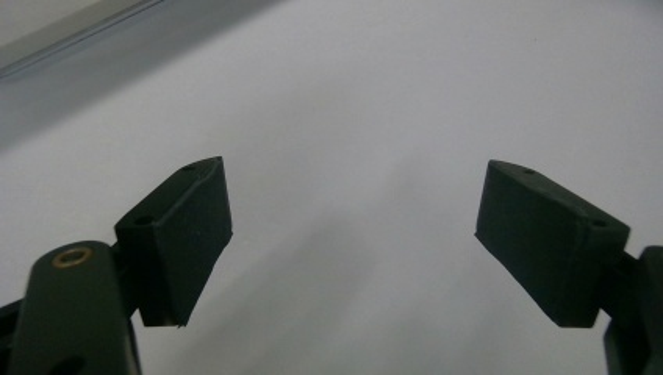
What's the distance from my viewpoint to pixel 473,102?
[A] 6.7 in
[B] 3.2 in
[A] 6.7 in
How far away does pixel 372,25 sit from the point where this was shot?
[A] 3.4 in
[B] 5.1 in
[C] 7.5 in
[C] 7.5 in
How far into the scene is pixel 510,21, counting from the camera?
[A] 7.7 in
[B] 12.7 in
[C] 21.0 in
[D] 34.7 in
[A] 7.7 in
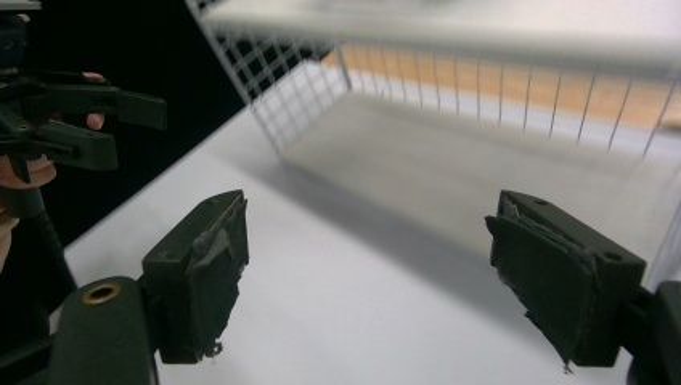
What's the distance from my viewpoint to pixel 206,71?
[A] 27.9 in
[B] 42.1 in
[A] 27.9 in
How far away does pixel 408,294 sit from the point where this was shot?
[A] 11.9 in
[B] 24.7 in
[A] 11.9 in
How far into the scene is pixel 169,289, counting from the camera?
[A] 0.3 in
[B] 1.3 in
[C] 2.6 in
[D] 0.7 in
[C] 2.6 in
